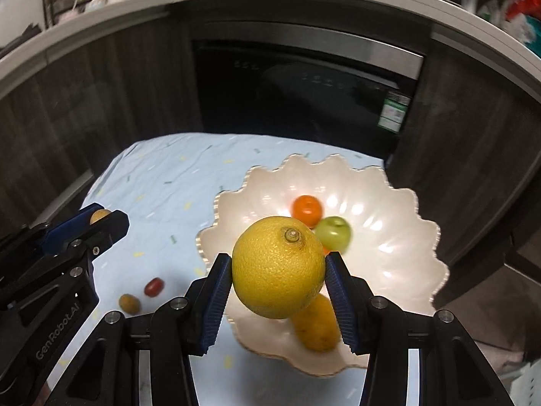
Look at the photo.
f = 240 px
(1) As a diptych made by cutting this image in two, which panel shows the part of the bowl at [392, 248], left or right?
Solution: Right.
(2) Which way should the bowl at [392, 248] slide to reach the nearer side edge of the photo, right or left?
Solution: Right.
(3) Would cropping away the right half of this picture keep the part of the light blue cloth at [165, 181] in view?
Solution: Yes.
